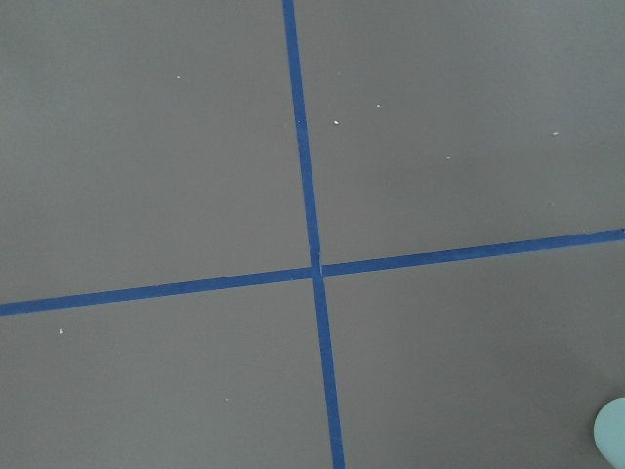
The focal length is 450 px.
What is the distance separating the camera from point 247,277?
15.27 inches

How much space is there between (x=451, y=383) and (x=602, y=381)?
0.126 m

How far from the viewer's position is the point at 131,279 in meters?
0.389

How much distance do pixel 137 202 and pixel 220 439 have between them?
0.213 m

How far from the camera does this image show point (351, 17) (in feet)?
1.309

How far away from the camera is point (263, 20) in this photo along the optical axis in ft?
1.312

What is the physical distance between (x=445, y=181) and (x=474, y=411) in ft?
0.641

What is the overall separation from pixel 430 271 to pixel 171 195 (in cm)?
23.1

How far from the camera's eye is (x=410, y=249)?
1.271 ft

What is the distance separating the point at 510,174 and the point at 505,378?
17.3cm

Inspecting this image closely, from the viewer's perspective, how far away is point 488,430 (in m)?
0.378

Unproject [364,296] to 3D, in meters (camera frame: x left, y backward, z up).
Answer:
(-0.044, -0.386, -0.050)

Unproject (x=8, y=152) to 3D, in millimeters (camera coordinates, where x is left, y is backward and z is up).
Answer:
(267, -396, 74)

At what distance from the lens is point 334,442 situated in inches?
14.93

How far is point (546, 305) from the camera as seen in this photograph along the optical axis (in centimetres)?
38.3

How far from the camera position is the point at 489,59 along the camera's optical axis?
0.395 meters

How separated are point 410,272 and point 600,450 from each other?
213 mm

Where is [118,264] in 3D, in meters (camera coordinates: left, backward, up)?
(0.167, -0.390, -0.023)
